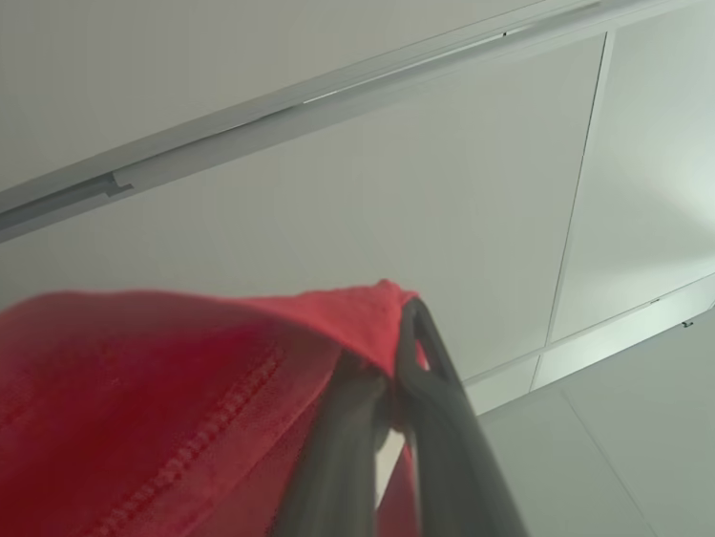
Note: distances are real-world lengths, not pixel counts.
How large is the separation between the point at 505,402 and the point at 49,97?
154.8 centimetres

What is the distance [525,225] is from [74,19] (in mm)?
807

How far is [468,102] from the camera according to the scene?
688 mm

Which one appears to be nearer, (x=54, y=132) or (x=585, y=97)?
(x=54, y=132)

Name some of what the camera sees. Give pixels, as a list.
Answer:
- red garment [104, 427]

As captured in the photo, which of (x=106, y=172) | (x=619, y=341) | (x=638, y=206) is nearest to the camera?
(x=106, y=172)

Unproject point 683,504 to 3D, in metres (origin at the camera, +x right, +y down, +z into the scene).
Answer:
(0.876, 0.641, 1.216)

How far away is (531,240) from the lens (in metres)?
1.00

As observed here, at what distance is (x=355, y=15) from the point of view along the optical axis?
1.804 feet

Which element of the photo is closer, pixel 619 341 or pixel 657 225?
pixel 657 225

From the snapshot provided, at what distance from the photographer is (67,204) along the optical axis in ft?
2.13

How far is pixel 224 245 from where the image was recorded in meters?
0.77

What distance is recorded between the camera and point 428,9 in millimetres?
561

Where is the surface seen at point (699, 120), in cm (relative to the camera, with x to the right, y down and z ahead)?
(66.7, -28.7, 84.9)

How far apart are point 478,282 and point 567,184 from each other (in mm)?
295

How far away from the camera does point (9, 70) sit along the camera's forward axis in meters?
0.50

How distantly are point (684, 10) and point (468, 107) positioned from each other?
0.37 metres

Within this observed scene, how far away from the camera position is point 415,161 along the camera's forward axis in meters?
0.75
